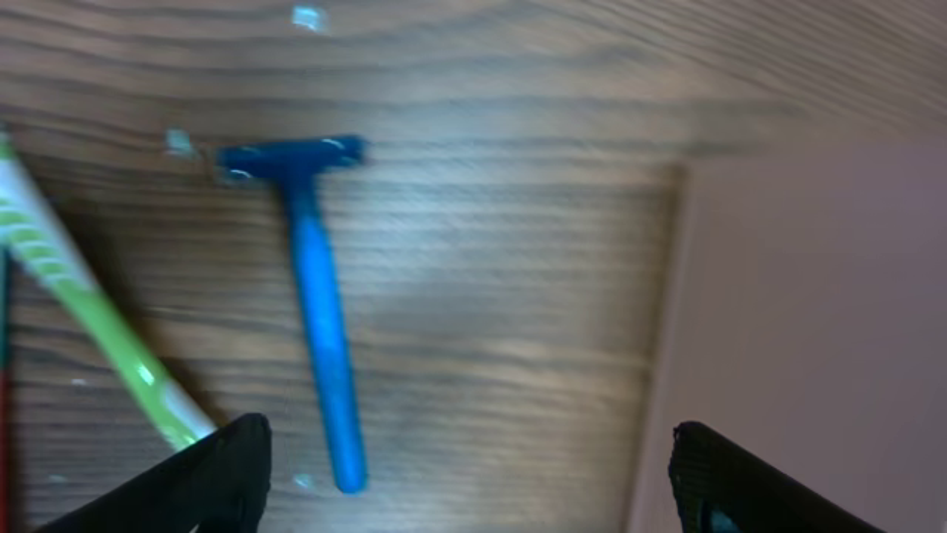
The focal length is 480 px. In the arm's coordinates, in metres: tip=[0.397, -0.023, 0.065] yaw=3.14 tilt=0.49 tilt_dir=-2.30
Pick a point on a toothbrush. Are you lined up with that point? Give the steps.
Toothbrush: pixel (34, 234)
Spot straight below the gripper: (398, 342)
Error right in the picture ≈ -0.098 m
Error up in the picture ≈ 0.039 m
Picture right, in the arm's axes = (cos(yaw), sin(yaw)) = (cos(3.14), sin(3.14)) = (-1.000, 0.002)
Picture up, in the arm's axes = (-sin(yaw), cos(yaw)) = (-0.002, -1.000)
Move = error right × picture right + error up × picture up = -0.098 × (-1.000, 0.002) + 0.039 × (-0.002, -1.000) = (0.098, -0.039) m
Goal = tip + move = (0.397, -0.023) + (0.098, -0.039) = (0.495, -0.062) m
Length of the move = √(0.098² + (-0.039)²) = 0.105 m
Lined up (within 0.02 m)? 0.105 ≥ 0.02, so no
